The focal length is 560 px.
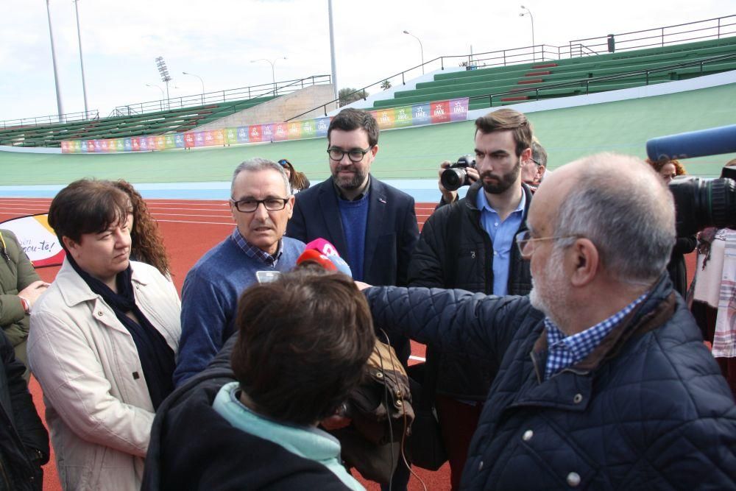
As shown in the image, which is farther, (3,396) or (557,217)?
(3,396)

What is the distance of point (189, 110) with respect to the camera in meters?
34.8

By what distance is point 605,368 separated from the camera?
1.15 meters

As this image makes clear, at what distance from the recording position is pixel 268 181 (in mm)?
2090

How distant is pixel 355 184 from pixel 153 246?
1138mm

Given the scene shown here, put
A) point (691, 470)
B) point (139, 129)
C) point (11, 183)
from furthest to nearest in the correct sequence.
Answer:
point (139, 129)
point (11, 183)
point (691, 470)

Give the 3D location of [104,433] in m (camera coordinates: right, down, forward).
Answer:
(-0.87, 0.62, 1.86)

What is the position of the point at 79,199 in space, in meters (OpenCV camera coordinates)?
(-1.03, -0.16, 2.00)

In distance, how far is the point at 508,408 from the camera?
1.27 m

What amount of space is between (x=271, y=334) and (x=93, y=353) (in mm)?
1146

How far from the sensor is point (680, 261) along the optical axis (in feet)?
9.30

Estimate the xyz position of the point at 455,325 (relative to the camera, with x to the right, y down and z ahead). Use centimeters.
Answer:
(27, 25, 174)

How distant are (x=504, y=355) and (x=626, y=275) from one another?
1.49ft

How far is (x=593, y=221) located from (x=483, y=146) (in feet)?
4.75

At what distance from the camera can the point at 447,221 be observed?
2477 millimetres

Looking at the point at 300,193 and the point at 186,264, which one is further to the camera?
the point at 186,264

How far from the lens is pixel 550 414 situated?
1.18 m

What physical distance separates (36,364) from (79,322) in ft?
0.63

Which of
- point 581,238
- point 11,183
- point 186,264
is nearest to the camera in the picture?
point 581,238

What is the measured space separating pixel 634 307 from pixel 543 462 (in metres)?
0.37

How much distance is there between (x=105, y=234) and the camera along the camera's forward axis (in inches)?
79.4

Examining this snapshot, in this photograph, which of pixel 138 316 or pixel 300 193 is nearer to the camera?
pixel 138 316

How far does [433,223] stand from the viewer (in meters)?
2.49
